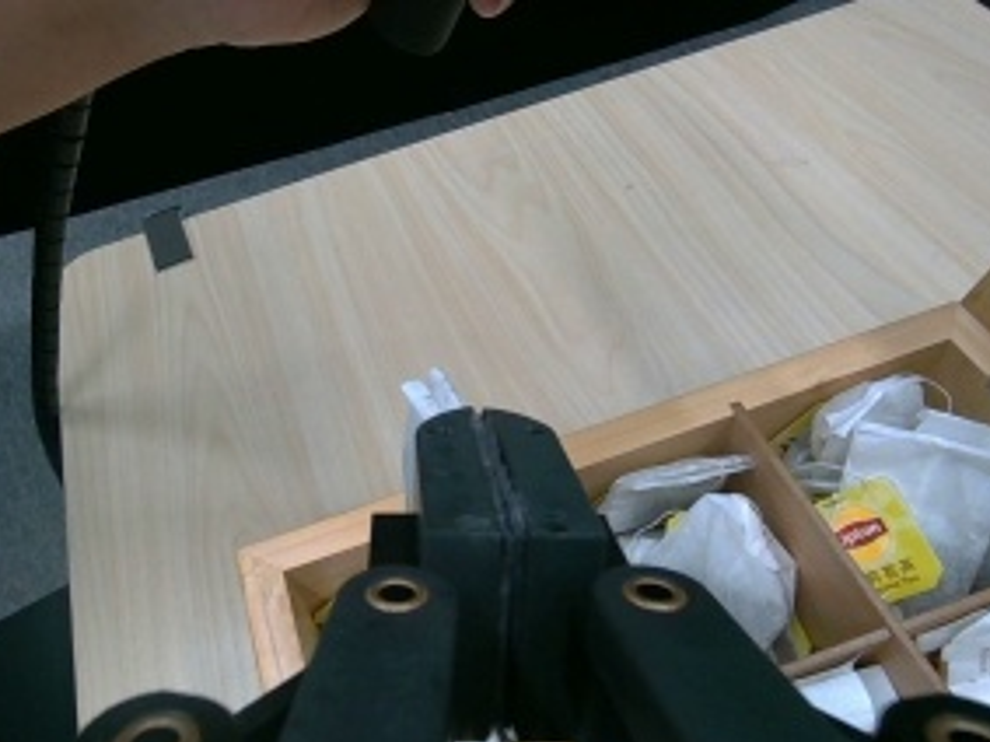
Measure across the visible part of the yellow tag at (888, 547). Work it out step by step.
Physical span ≈ 3.2 cm
Endpoints: (850, 487), (918, 593)
Span in the image = sqrt((918 - 850)^2 + (593 - 487)^2) = 126 px
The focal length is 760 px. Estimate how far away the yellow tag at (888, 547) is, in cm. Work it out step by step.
Depth = focal length * physical span / span in the image = 760 * 3.2 / 126 = 19.3 cm
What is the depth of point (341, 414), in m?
0.33
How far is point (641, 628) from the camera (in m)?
0.07
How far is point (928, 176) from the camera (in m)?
0.36
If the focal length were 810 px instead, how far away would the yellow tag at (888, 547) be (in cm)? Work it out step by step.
Depth = focal length * physical span / span in the image = 810 * 3.2 / 126 = 20.6 cm
